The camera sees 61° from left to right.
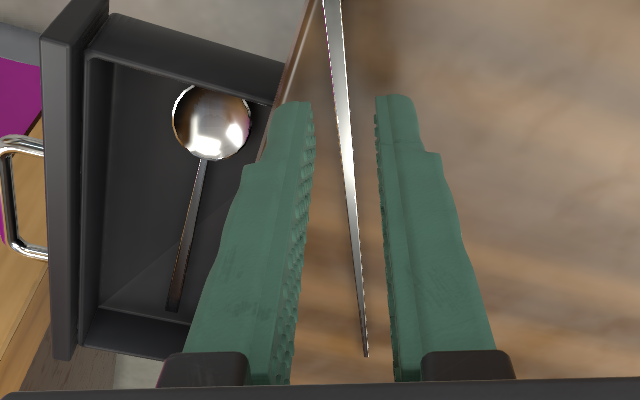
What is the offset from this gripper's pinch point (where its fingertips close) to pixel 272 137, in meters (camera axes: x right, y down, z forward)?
(-0.020, 0.007, -0.022)

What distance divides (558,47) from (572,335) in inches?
6.36

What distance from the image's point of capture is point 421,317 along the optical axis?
0.084 meters

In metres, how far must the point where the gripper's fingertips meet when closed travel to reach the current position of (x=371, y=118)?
0.018

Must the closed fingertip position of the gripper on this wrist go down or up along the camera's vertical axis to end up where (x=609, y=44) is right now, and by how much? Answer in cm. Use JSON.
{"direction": "up", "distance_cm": 2.3}

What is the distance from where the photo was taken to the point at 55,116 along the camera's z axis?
0.240 m

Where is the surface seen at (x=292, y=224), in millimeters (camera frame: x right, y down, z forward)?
(-6, 5, 112)

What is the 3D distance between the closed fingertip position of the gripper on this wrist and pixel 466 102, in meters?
0.042

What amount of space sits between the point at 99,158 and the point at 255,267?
0.226 metres

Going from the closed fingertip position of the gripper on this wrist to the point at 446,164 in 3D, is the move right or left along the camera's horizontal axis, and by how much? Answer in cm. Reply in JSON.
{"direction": "right", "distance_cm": 3.8}

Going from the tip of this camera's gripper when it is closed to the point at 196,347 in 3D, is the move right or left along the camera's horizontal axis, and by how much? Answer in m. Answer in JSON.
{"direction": "left", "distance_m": 0.027}

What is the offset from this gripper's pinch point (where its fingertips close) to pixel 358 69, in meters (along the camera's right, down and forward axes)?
(0.004, -0.017, 0.002)

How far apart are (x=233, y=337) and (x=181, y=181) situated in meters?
0.252

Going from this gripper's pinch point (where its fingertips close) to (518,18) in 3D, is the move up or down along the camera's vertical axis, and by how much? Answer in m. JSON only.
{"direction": "up", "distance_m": 0.029}

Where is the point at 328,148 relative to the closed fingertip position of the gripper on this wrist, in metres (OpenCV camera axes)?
(-0.005, 0.005, 0.024)

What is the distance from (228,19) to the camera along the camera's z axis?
925 mm

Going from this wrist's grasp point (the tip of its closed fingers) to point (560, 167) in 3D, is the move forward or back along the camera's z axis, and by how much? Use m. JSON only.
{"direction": "forward", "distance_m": 0.027}

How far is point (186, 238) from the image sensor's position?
1.149 ft

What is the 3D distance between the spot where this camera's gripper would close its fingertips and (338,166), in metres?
0.032

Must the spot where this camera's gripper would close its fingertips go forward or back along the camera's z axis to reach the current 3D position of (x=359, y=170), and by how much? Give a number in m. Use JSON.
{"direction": "forward", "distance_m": 0.030}
